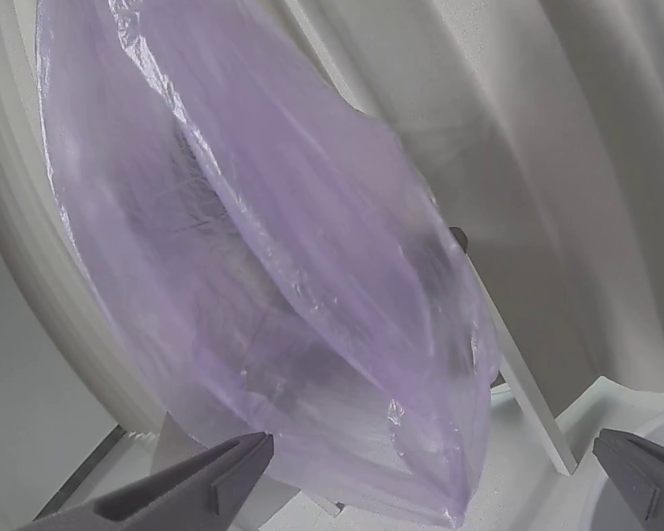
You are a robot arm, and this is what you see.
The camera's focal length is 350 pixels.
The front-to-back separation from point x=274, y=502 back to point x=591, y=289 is 0.147 m.
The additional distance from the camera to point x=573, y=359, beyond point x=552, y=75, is 0.184 m.
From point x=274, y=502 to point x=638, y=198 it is 0.488 m.
